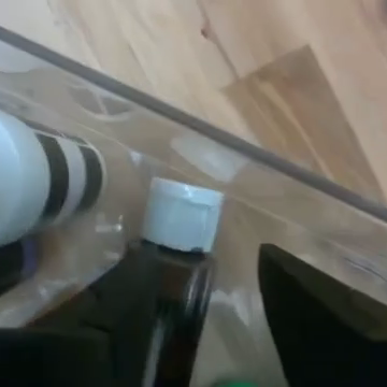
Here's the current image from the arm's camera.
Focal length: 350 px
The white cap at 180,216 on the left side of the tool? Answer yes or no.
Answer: yes
